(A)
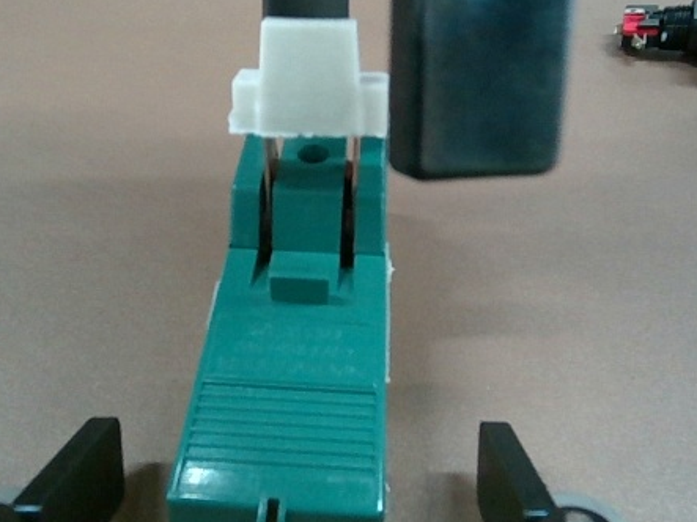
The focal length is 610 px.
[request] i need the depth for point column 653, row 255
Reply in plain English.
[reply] The image puts point column 653, row 255 at a depth of 21.2 cm.
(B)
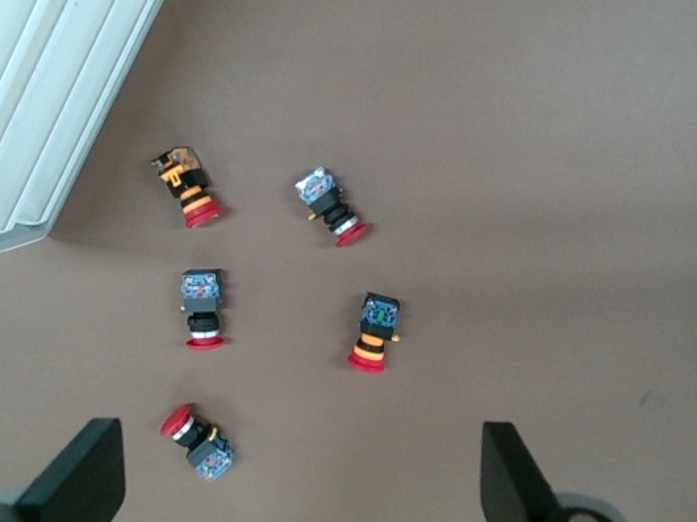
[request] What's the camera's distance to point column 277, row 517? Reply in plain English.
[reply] The range from the camera to point column 277, row 517 is 67.8 cm.
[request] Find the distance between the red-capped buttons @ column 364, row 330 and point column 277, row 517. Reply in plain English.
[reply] Going straight from the red-capped buttons @ column 364, row 330 to point column 277, row 517 covers 23.9 cm.
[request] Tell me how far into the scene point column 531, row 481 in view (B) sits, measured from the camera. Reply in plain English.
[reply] Looking through the camera, point column 531, row 481 in view (B) is about 12.4 cm away.
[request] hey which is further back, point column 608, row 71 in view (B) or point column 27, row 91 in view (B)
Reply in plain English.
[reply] Depth comparison of point column 608, row 71 in view (B) and point column 27, row 91 in view (B): the farther is point column 608, row 71 in view (B).
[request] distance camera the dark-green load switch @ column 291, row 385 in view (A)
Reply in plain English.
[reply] The dark-green load switch @ column 291, row 385 in view (A) sits 13.7 cm from the camera.
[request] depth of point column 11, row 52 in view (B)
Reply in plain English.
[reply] The camera sees point column 11, row 52 in view (B) at a depth of 38.4 cm.
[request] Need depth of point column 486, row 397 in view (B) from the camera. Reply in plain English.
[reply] Point column 486, row 397 in view (B) appears at a camera distance of 66.0 cm.
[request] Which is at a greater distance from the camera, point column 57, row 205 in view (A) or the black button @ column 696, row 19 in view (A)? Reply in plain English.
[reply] Between point column 57, row 205 in view (A) and the black button @ column 696, row 19 in view (A), the more distant from the lens is the black button @ column 696, row 19 in view (A).
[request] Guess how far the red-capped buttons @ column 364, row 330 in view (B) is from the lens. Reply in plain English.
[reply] The range from the camera to the red-capped buttons @ column 364, row 330 in view (B) is 61.5 cm.
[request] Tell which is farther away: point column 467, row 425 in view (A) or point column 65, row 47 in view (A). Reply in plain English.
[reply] Between point column 65, row 47 in view (A) and point column 467, row 425 in view (A), the one that lies farther from the camera is point column 65, row 47 in view (A).
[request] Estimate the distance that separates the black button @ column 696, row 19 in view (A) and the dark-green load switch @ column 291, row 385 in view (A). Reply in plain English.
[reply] The 3D distance between the black button @ column 696, row 19 in view (A) and the dark-green load switch @ column 291, row 385 in view (A) comes to 28.5 cm.
